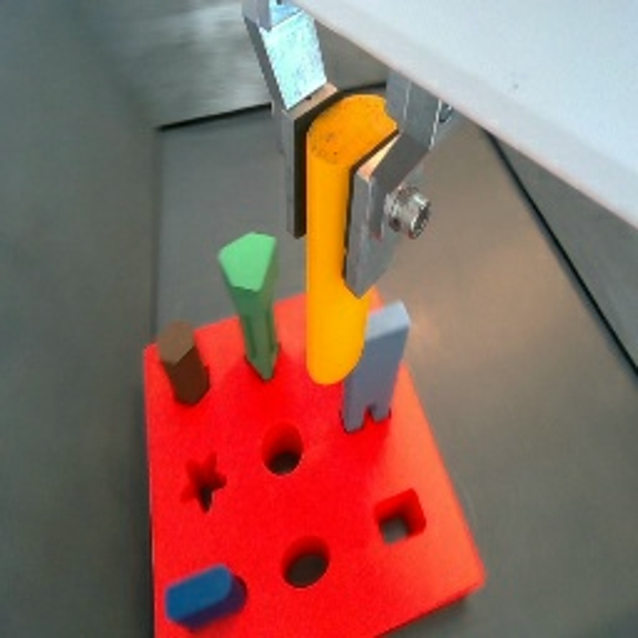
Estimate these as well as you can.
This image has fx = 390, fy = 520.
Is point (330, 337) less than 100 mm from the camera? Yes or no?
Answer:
no
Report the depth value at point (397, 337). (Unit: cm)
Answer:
around 25.9 cm
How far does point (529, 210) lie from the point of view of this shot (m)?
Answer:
around 0.516 m
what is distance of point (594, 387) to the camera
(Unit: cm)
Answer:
around 39.8 cm
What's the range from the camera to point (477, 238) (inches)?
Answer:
around 19.5 in
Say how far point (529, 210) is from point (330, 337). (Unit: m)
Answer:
around 0.463 m
